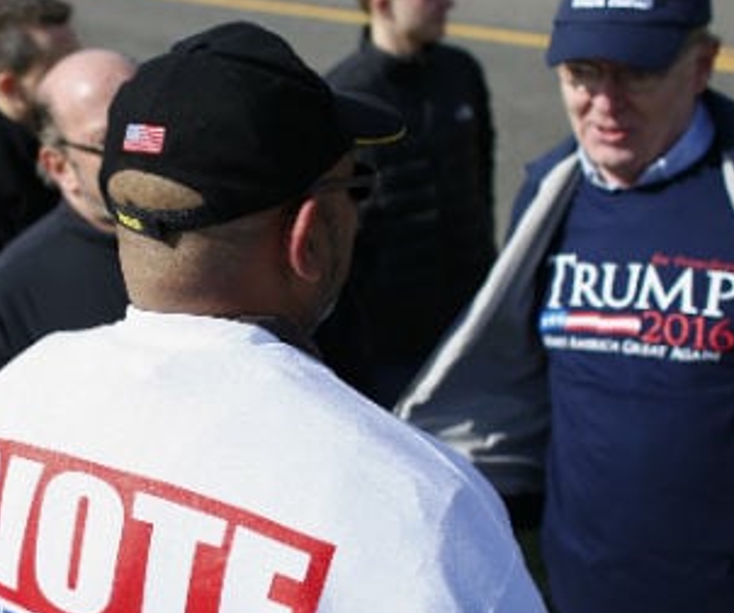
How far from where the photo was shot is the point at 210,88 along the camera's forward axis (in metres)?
1.52

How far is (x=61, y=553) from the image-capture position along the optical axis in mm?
1481

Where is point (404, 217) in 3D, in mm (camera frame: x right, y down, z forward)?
(116, -272, 4055)

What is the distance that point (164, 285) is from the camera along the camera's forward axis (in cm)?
151

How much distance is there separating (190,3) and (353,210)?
536 inches

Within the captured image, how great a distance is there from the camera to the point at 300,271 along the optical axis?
1538 millimetres

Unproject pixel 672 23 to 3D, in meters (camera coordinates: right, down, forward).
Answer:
(0.60, -0.56, 2.58)

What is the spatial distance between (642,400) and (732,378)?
19 cm

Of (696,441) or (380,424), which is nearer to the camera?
(380,424)

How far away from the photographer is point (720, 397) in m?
2.53

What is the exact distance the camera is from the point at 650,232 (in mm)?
2613

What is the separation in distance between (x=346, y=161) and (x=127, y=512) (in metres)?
0.49

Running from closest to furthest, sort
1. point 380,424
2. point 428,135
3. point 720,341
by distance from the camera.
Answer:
1. point 380,424
2. point 720,341
3. point 428,135

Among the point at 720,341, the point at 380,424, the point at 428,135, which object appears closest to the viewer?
the point at 380,424

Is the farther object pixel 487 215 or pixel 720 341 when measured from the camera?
pixel 487 215

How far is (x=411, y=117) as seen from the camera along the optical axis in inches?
161

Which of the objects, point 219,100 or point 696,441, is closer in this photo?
point 219,100

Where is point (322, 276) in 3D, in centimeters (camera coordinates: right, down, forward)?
(-5, -4, 158)

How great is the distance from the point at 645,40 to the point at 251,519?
1.58m

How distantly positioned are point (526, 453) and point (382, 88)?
4.95 ft

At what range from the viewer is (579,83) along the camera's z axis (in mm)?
2669

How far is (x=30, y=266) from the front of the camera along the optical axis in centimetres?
275

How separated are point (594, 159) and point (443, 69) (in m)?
1.68
